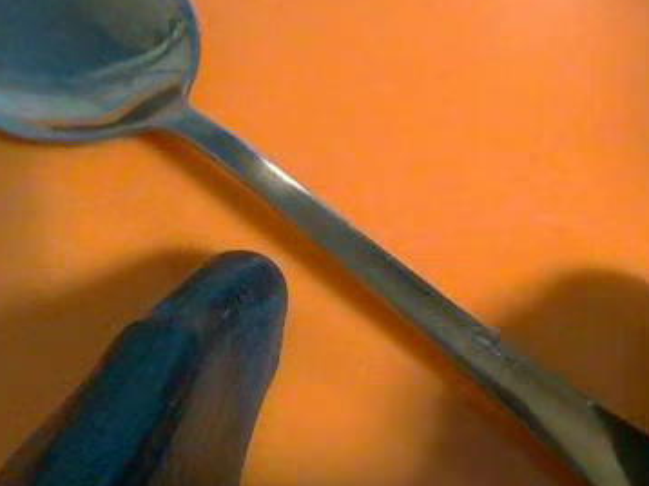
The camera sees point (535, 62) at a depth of 12.5 centimeters.
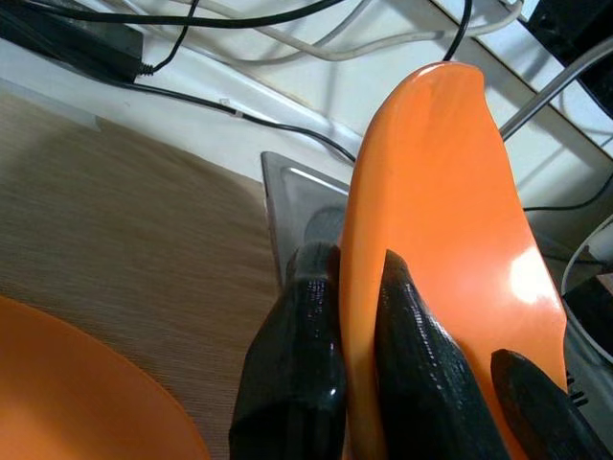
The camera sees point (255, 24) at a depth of 31.9 centimeters.
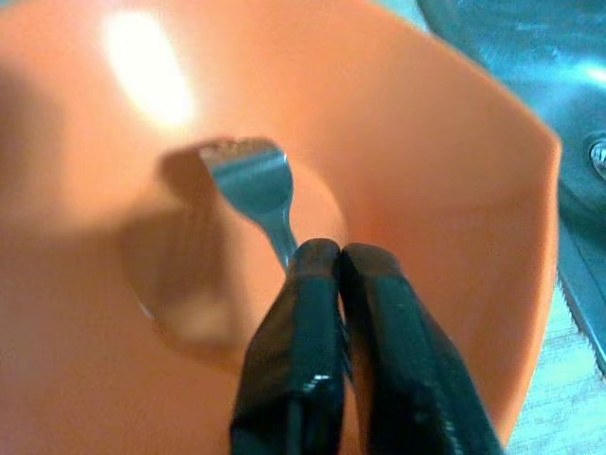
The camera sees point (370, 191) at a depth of 17.7 centimeters.
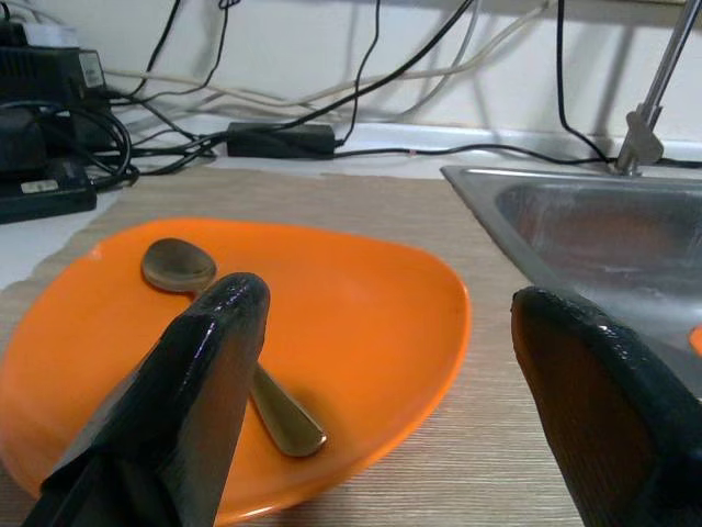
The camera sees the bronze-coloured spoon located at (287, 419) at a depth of 17.3 centimeters.
